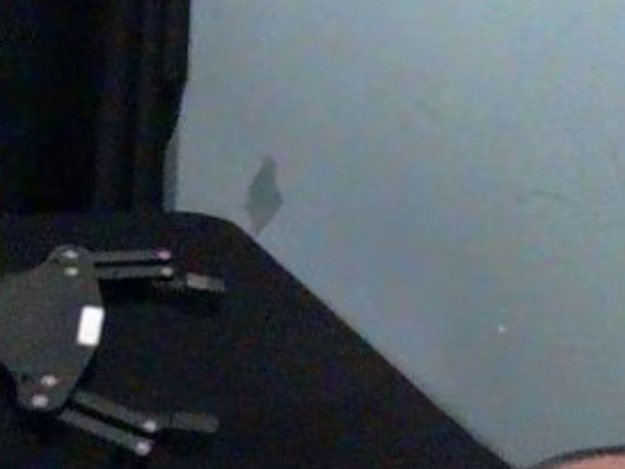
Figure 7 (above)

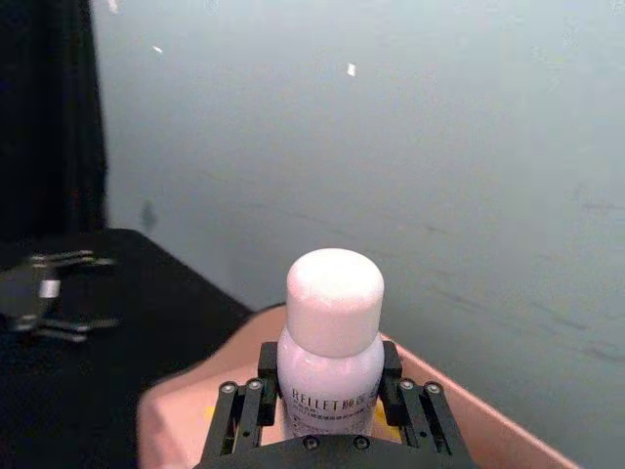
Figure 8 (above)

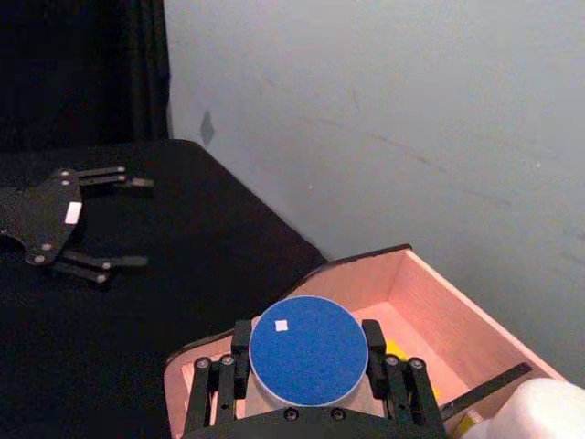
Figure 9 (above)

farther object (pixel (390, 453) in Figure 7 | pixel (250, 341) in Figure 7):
pixel (250, 341) in Figure 7
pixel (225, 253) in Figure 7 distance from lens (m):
0.83
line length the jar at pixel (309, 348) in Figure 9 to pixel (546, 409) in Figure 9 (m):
0.08
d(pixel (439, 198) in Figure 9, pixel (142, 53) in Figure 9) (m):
0.73
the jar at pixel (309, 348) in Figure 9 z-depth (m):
0.14
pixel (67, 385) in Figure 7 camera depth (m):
0.34
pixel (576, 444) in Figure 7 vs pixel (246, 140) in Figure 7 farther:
pixel (246, 140) in Figure 7
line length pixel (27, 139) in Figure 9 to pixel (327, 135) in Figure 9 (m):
0.70
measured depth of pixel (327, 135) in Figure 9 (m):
0.43
